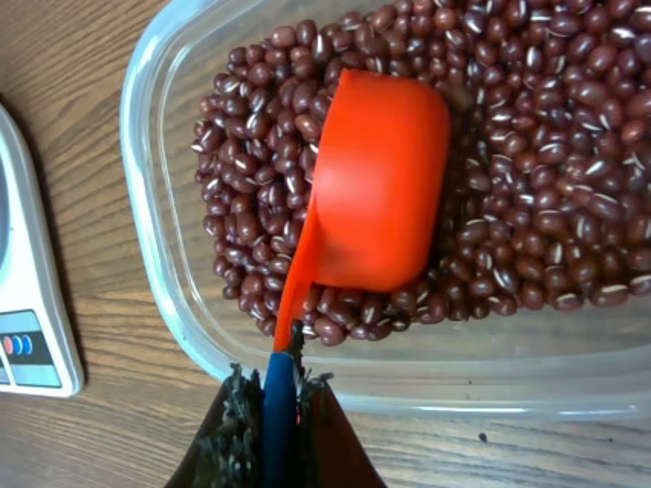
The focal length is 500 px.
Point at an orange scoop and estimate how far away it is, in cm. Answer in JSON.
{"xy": [365, 239], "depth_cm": 12.4}
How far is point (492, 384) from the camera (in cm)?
17.4
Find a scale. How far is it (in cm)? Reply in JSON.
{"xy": [6, 314], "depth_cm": 33.4}
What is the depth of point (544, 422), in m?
0.166
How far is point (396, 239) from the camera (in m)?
0.123
